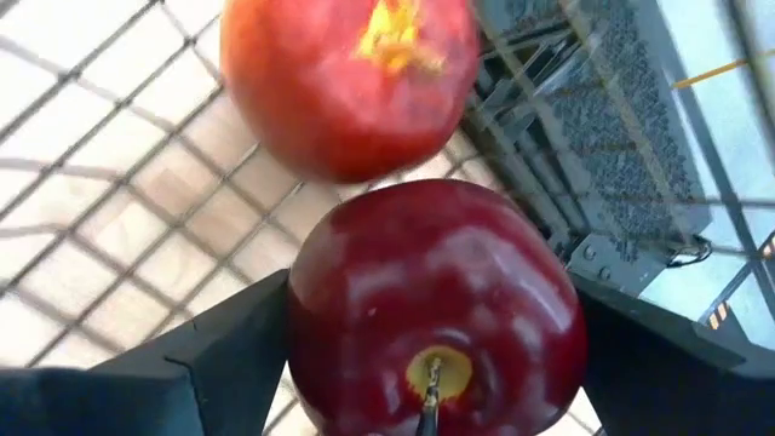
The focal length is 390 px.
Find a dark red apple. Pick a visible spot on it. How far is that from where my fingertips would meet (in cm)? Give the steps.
Where the fingertips would meet: at (429, 287), depth ≈ 10.9 cm
Dark red apple: at (429, 279), depth ≈ 7.3 cm
Ahead = object depth − fingertip depth = 7.3 − 10.9 = -3.6 cm
Right of the fingertips ≈ -0.4 cm
Down from the fingertips ≈ -0.8 cm
Distance = √(ahead² + right² + down²) = √((-3.6)² + (-0.4)² + (-0.8)²) = 3.7 cm
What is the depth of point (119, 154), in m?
0.152
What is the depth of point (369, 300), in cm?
7.3
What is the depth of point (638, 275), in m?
0.239
